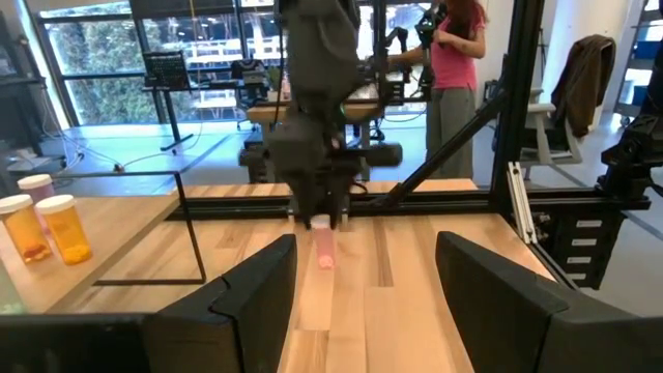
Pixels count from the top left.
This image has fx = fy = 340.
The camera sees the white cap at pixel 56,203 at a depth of 29.2 centimeters.
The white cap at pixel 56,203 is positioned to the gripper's left.
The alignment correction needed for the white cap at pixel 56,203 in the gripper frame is 25.6 centimeters to the left and 5.6 centimeters down.
